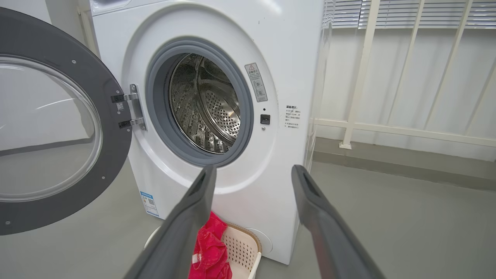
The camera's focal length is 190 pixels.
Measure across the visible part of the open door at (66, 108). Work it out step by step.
Physical size: about 48.5 cm
Edges: (66, 33), (66, 217)
Apparent size = 217 - 33 = 184 px
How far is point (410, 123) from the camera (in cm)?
123.8
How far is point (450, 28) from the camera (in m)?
0.95
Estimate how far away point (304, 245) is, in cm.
72.9
